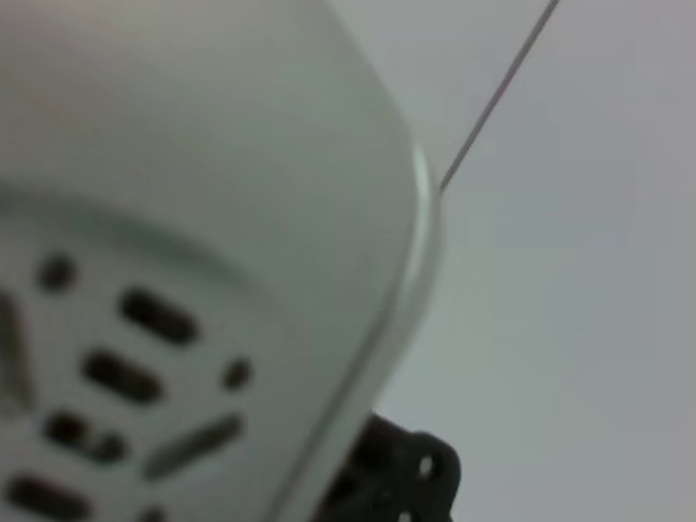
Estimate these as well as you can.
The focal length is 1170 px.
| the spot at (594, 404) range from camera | 48 cm |
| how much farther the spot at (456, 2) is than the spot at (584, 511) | 8 cm |
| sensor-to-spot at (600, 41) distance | 51 cm |
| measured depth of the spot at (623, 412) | 47 cm |
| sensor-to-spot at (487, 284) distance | 52 cm |
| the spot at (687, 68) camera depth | 48 cm |
